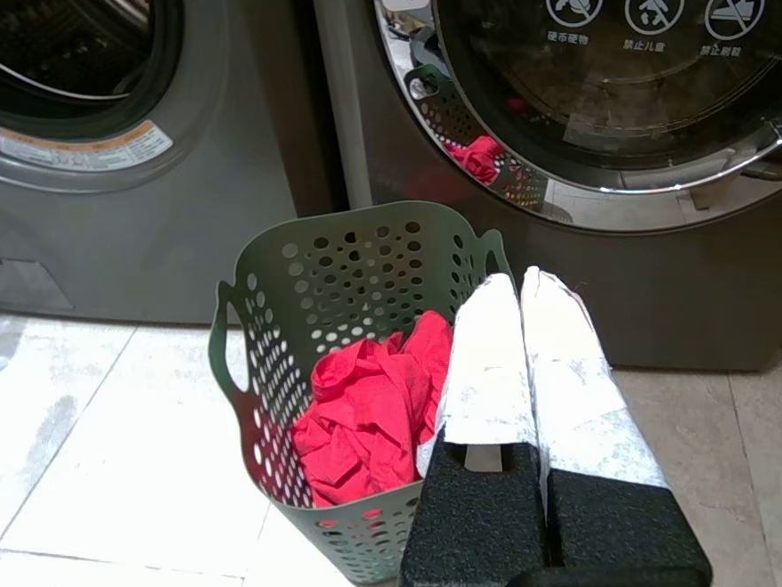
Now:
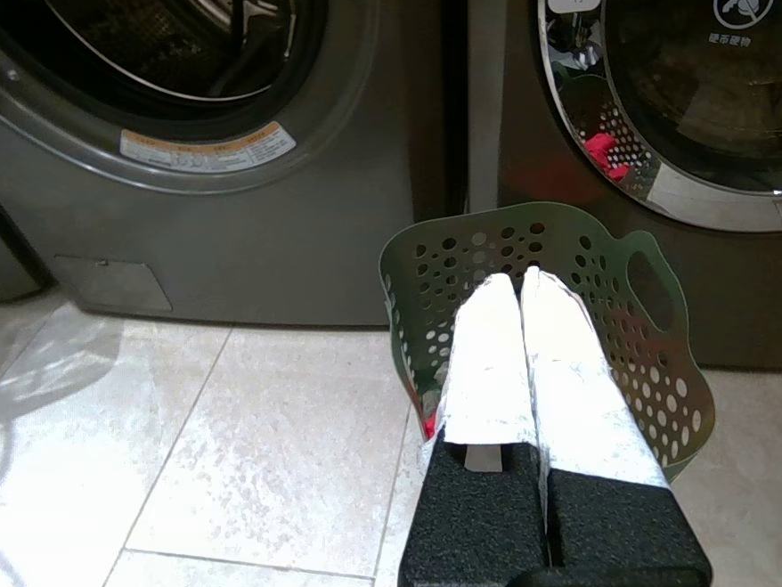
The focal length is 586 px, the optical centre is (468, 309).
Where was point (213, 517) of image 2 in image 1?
[92, 516]
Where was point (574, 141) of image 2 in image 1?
[432, 139]
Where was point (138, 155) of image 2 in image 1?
[18, 153]
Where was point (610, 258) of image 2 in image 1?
[476, 257]
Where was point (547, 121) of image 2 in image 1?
[406, 120]
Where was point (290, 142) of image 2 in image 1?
[167, 141]
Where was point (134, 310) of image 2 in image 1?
[37, 309]
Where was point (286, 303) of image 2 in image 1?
[185, 302]
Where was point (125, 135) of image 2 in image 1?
[1, 133]
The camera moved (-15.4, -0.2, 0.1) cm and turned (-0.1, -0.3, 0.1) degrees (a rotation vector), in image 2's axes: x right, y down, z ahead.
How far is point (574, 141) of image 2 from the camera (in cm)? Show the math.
Match in image 1: (432, 139)
Lens distortion: small
Corrected for the turn = (432, 139) rotated by (0.1, 0.3, -0.1) degrees = (435, 138)
Parallax in x = 435 − 574 = -139 px
Pixels from centre = 435 − 468 = -33 px
Depth = (focal length × move right − pixels from centre × move ahead) / parallax = (586 × (-15.4) − (-33) × 0.1) / (-139) = (-9024.4 − (-3.3)) / (-139) = -9021.1 / (-139) = 64.9 cm
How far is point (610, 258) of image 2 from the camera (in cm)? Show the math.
Match in image 1: (476, 257)
Lens distortion: small
Corrected for the turn = (476, 257) rotated by (0.1, 0.3, -0.1) degrees = (479, 256)
Parallax in x = 479 − 610 = -131 px
Pixels from centre = 479 − 468 = 11 px
Depth = (focal length × move right − pixels from centre × move ahead) / parallax = (586 × (-15.4) − 11 × 0.1) / (-131) = (-9024.4 − 1.1) / (-131) = -9025.5 / (-131) = 68.9 cm
